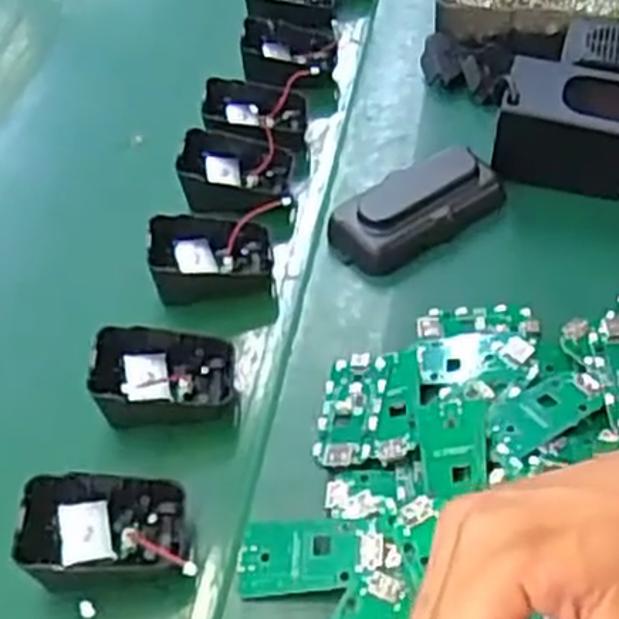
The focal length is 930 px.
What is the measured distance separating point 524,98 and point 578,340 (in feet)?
0.516

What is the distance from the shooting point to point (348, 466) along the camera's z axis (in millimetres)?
450

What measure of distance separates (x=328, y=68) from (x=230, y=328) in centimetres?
22.3

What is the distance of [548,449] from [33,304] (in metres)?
0.360

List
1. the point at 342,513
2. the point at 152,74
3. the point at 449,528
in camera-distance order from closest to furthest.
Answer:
1. the point at 449,528
2. the point at 342,513
3. the point at 152,74

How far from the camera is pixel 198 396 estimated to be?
0.484 meters

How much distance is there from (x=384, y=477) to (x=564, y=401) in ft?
0.310

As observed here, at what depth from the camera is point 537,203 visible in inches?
21.90

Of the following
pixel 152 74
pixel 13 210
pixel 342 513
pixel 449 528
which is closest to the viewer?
pixel 449 528

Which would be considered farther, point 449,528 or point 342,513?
point 342,513

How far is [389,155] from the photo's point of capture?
0.593 m

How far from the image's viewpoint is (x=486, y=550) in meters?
0.262

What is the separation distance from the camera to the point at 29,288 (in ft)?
2.070

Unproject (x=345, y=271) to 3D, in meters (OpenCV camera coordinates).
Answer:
(0.022, -0.023, 0.533)

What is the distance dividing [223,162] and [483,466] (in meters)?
0.265

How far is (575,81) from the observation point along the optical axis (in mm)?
546

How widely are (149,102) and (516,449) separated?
2.190 feet

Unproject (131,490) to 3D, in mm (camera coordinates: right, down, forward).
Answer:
(-80, 82, 453)

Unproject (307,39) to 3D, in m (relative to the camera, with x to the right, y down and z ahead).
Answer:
(-0.001, -0.199, 0.670)

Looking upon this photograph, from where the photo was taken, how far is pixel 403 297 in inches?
20.62

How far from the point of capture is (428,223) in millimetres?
529

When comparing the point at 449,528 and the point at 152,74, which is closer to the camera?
the point at 449,528
